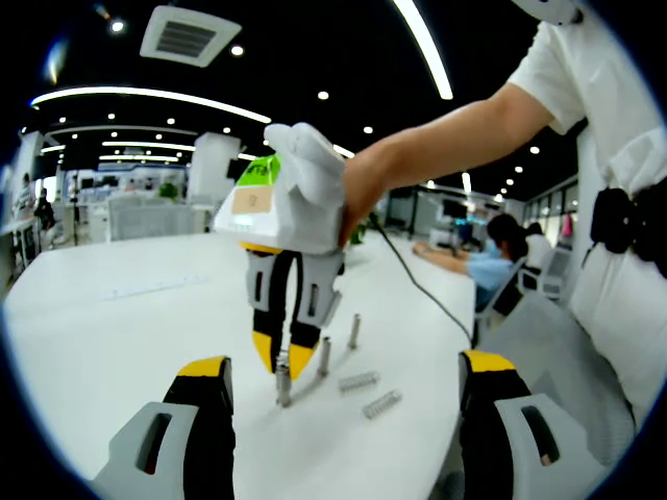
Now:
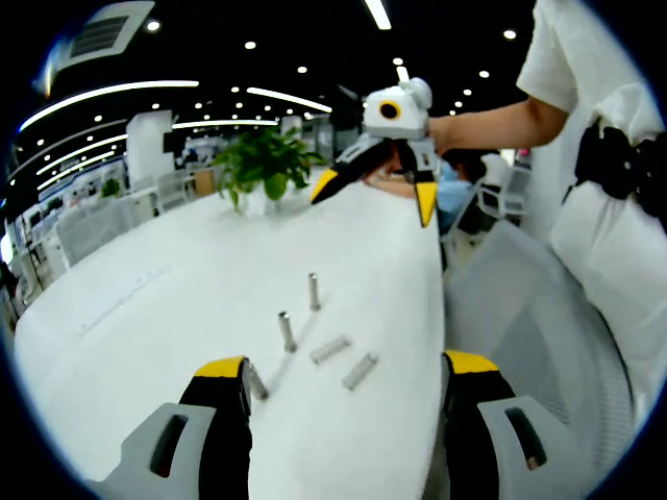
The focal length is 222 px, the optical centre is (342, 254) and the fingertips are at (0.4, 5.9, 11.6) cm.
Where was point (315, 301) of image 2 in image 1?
[353, 341]
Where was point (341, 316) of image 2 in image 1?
[374, 357]
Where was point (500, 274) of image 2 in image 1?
[524, 338]
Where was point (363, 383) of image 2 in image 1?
[383, 416]
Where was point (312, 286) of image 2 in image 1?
[354, 326]
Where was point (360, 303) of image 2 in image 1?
[393, 351]
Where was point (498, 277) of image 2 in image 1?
[521, 341]
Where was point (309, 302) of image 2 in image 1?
[348, 339]
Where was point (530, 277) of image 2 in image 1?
[550, 339]
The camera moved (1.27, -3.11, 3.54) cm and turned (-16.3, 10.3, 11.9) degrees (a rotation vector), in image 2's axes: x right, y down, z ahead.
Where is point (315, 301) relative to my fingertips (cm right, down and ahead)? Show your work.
In image 1: (353, 341)
Lens distortion: too large to triangulate
Depth by eye ≈ 31.0 cm
Right of the camera = (x − centre x) × depth ÷ focal length = (315 − 342) × 31.0 ÷ 222 = -3.8 cm
Down from the camera = (y − centre y) × depth ÷ focal length = (301 − 254) × 31.0 ÷ 222 = 6.6 cm
From the fingertips = (right, down, depth) − fingertips = (-3.8, 6.6, 31.0) − (0.4, 5.9, 11.6) = (-4.2, 0.7, 19.4) cm
Would the fingertips close on that exact spot? no
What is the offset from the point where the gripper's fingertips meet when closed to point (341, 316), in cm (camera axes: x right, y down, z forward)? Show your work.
In image 1: (374, 357)
Lens distortion: too large to triangulate
Depth by eye ≈ 30.4 cm
Right of the camera ≈ -0.1 cm
Down from the camera ≈ 8.7 cm
From the fingertips = (right, down, depth) − fingertips = (-0.1, 8.7, 30.4) − (0.4, 5.9, 11.6) = (-0.5, 2.8, 18.8) cm
Would the fingertips close on that exact spot? no
